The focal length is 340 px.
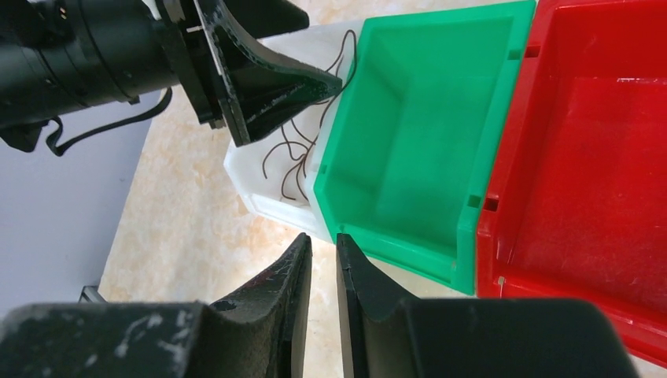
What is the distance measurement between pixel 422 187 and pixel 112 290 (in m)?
0.568

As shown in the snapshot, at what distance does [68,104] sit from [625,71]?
33.7 centimetres

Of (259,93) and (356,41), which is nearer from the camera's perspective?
(259,93)

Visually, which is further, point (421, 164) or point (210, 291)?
point (210, 291)

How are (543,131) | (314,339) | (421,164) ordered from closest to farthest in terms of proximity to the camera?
(543,131) < (421,164) < (314,339)

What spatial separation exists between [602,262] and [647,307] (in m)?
0.031

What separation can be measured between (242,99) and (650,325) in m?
0.247

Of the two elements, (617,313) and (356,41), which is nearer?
(617,313)

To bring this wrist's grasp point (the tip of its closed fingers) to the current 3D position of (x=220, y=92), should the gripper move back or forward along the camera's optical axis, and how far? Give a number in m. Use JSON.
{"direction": "forward", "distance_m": 0.038}

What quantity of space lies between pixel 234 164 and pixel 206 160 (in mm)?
183

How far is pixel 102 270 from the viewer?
25.92 inches

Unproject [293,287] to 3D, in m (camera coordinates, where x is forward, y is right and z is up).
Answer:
(0.088, -0.010, -0.025)

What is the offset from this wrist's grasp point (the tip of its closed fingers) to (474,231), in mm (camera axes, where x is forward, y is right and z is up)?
(39, 82, -2)

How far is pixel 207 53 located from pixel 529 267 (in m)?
0.247

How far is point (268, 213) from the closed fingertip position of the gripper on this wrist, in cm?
20.8

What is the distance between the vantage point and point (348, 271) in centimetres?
9.7

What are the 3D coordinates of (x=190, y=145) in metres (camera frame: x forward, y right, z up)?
(0.528, -0.223, 0.072)

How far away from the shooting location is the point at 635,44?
0.629 ft

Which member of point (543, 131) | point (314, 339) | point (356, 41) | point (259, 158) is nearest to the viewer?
point (543, 131)

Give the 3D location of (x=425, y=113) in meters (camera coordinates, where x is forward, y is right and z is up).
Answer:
(0.303, 0.082, 0.069)

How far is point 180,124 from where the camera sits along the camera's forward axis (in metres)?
0.558

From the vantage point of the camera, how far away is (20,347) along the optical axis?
0.031m

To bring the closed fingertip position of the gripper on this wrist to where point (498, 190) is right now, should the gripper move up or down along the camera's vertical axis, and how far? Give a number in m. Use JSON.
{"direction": "up", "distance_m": 0.021}

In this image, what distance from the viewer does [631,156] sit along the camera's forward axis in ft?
0.705

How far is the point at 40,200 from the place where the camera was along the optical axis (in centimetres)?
56.2

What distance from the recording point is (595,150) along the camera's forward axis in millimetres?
226

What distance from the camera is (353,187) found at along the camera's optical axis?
28.3 centimetres
